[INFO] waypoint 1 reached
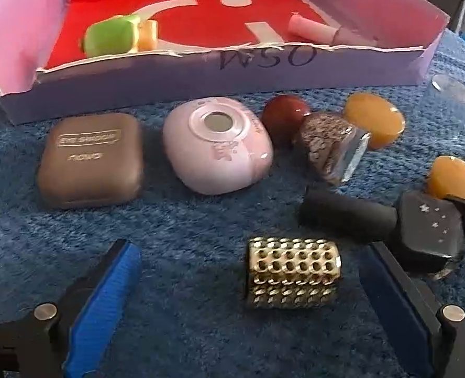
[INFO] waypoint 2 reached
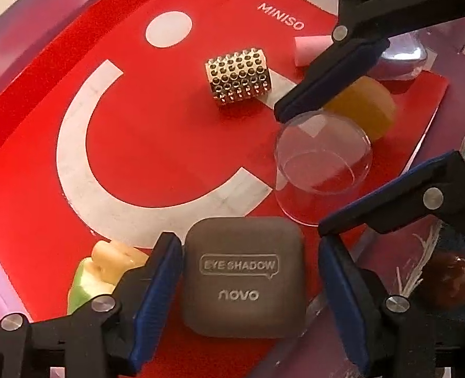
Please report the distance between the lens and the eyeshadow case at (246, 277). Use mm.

about 116 mm

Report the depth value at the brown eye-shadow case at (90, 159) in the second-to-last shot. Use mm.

about 127 mm

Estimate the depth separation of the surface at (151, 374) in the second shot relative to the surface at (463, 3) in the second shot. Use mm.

about 43 mm

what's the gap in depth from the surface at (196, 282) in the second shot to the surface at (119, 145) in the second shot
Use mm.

about 48 mm

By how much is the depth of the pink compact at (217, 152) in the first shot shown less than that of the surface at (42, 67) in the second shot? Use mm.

38 mm

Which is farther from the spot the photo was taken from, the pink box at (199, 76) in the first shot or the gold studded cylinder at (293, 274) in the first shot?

the pink box

